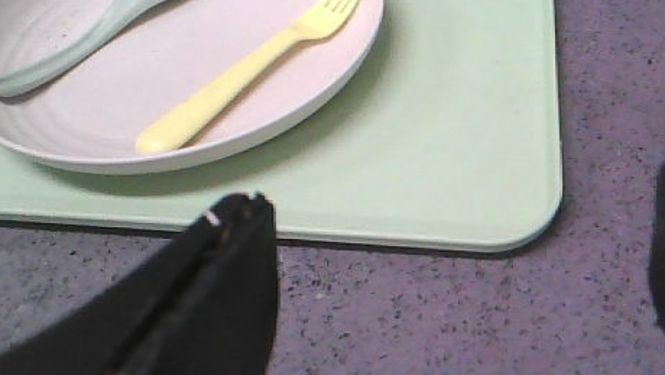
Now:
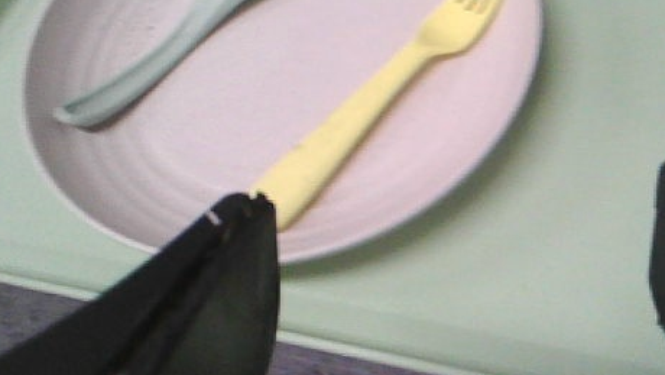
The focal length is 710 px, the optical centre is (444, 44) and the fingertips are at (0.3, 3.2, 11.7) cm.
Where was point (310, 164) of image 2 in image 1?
[193, 112]
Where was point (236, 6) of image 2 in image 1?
[139, 16]
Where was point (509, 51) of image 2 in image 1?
[360, 31]
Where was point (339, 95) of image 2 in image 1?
[222, 71]
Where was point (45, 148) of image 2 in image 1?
out of view
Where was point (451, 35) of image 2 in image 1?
[317, 28]
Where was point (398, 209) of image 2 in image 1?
[259, 136]
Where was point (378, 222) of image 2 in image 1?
[241, 144]
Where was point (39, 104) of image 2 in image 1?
out of view
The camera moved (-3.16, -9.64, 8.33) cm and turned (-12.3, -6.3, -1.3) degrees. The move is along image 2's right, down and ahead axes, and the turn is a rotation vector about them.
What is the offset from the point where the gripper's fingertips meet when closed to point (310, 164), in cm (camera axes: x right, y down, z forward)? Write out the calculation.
In image 1: (193, 112)
Lens distortion: small
With the camera's turn undone = (193, 112) rotated by (12.3, 6.3, 1.3) degrees = (278, -46)
Parallax in y = -46 - 164 = -210 px
Pixels from centre = -46 - 44 = -90 px
Depth = (focal length * move down - pixels from centre * move ahead) / parallax = (710 * (-9.64) - (-90) * 8.33) / (-210) = (-6844.4 - (-749.7)) / (-210) = -6094.7 / (-210) = 29.0 cm
Right of the camera = (x - centre x) * depth / focal length = (310 - 444) * 29.0 / 710 = -5.5 cm
Down from the camera = (y - centre y) * depth / focal length = (164 - 44) * 29.0 / 710 = 4.9 cm
From the fingertips = (right, down, depth) - fingertips = (-5.5, 4.9, 29.0) - (0.3, 3.2, 11.7) = (-5.8, 1.7, 17.3) cm
Is that point where the fingertips would close? no
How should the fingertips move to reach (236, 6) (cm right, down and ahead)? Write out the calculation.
In image 1: (139, 16)
Lens distortion: small
With the camera's turn undone = (139, 16) rotated by (12.3, 6.3, 1.3) degrees = (222, -142)
Parallax in y = -142 - 6 = -148 px
Pixels from centre = -142 - 44 = -186 px
Depth = (focal length * move down - pixels from centre * move ahead) / parallax = (710 * (-9.64) - (-186) * 8.33) / (-148) = (-6844.4 - (-1549.38)) / (-148) = -5295.02 / (-148) = 35.8 cm
Right of the camera = (x - centre x) * depth / focal length = (236 - 444) * 35.8 / 710 = -10.5 cm
Down from the camera = (y - centre y) * depth / focal length = (6 - 44) * 35.8 / 710 = -1.9 cm
From the fingertips = (right, down, depth) - fingertips = (-10.5, -1.9, 35.8) - (0.3, 3.2, 11.7) = (-10.8, -5.1, 24.1) cm
Is that point where the fingertips would close? no
